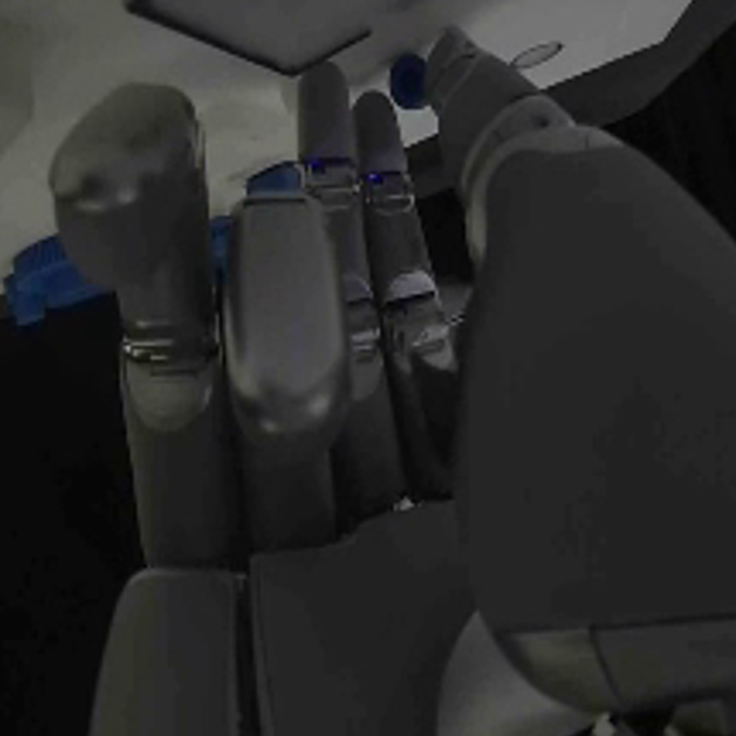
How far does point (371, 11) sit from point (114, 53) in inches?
2.31

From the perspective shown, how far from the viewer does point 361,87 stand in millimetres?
139

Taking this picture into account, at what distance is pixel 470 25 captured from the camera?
108mm

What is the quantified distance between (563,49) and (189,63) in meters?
0.14

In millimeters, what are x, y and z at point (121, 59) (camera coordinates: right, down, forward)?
(-58, -50, 87)

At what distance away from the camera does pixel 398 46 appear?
119 mm

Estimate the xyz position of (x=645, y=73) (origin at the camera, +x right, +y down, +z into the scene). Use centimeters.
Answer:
(22.2, -18.7, 28.9)

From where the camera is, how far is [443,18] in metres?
0.10

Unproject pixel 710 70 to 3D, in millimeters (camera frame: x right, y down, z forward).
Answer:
(1019, -690, 978)

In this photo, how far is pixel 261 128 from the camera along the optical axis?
0.492ft

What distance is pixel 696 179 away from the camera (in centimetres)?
106.2

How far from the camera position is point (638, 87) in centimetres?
34.7

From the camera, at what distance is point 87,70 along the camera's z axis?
8.4 cm

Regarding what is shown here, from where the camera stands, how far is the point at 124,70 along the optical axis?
0.09 metres

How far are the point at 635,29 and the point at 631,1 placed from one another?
0.04m
